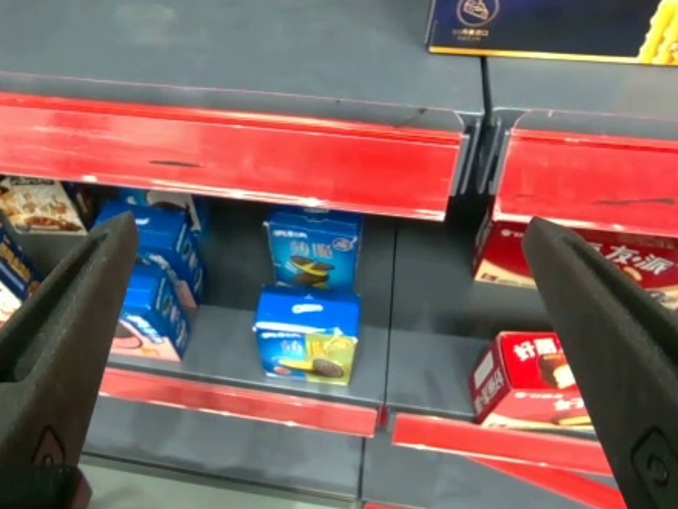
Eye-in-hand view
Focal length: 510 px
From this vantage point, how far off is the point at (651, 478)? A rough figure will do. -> ~85 mm
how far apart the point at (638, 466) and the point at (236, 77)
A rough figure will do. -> ~204 mm
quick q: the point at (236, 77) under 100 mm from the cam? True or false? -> false
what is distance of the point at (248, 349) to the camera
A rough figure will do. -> ~576 mm
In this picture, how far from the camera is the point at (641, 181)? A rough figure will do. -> ~221 mm
